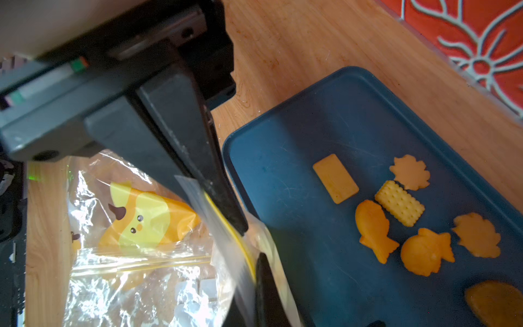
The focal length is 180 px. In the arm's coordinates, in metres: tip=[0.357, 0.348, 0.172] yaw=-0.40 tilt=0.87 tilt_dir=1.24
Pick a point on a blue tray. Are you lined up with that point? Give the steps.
Blue tray: at (347, 118)
Where the gripper would land if it went straight down: (266, 252)
Error right in the image: about 0.127 m
Error up in the image: about 0.174 m
Image right, in the arm's axes = (cos(yaw), sin(yaw)) = (cos(-0.40), sin(-0.40)) = (0.921, -0.389)
Image up, in the arm's axes = (-sin(yaw), cos(yaw)) = (0.389, 0.921)
Move = error right * image right + error up * image up = 0.127 * (0.921, -0.389) + 0.174 * (0.389, 0.921) = (0.185, 0.111) m
Target = tip + move = (0.357, 0.348) + (0.185, 0.111) = (0.542, 0.459) m
Distance to move = sqrt(0.185^2 + 0.111^2) = 0.216 m
Lined up (within 0.02 m)? 0.216 >= 0.02, so no
